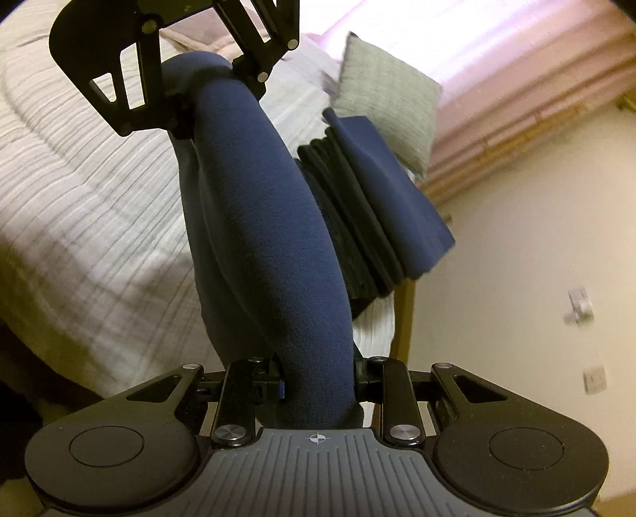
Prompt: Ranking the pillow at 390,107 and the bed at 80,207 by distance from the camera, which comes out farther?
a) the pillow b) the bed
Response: a

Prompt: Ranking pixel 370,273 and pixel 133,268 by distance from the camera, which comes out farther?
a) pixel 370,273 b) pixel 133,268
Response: a

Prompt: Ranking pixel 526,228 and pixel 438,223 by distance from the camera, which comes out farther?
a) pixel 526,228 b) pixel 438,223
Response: a

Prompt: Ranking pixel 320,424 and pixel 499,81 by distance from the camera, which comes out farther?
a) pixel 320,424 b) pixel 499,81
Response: b

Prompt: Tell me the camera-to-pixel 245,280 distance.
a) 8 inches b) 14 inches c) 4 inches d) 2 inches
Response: c

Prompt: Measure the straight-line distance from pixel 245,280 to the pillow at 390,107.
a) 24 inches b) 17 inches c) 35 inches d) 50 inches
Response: c

